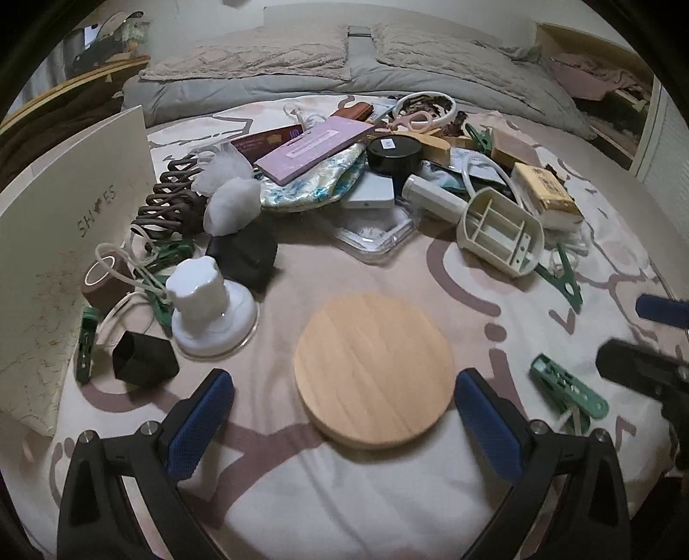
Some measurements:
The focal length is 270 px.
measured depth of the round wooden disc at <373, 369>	0.101 meters
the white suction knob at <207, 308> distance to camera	0.115 meters
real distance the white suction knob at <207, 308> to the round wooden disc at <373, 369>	0.082 meters
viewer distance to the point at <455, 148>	0.227 meters
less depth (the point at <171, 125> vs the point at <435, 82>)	The point at <171, 125>
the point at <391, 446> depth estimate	0.086 meters
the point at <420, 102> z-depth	0.269 meters
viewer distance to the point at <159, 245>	0.168 meters
